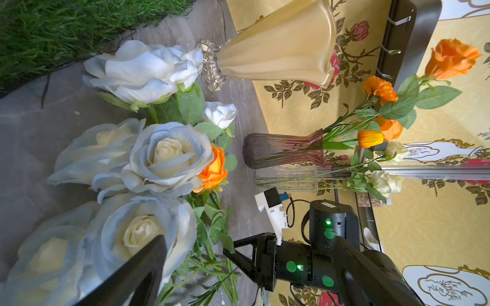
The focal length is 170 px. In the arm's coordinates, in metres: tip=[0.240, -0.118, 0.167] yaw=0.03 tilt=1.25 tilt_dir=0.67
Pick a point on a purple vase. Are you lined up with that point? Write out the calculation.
Purple vase: at (269, 150)
Spot straight below the gripper: (134, 226)
Gap right in the picture ≈ 0.370 m
Gap up in the picture ≈ 0.097 m
Picture right, in the arm's axes = (cos(yaw), sin(yaw)) = (cos(0.03), sin(0.03)) = (1.000, 0.030)
Picture up, in the arm's axes = (-sin(yaw), cos(yaw)) = (-0.030, 1.000)
Move = gap right * picture right + gap up * picture up = 0.370 * (1.000, 0.030) + 0.097 * (-0.030, 1.000) = (0.367, 0.108) m
Target = tip + move = (0.240, -0.118) + (0.367, 0.108) = (0.607, -0.010) m
Length of the move = sqrt(0.367^2 + 0.108^2) = 0.383 m
Lined up (within 0.02 m)? 0.383 >= 0.02, so no
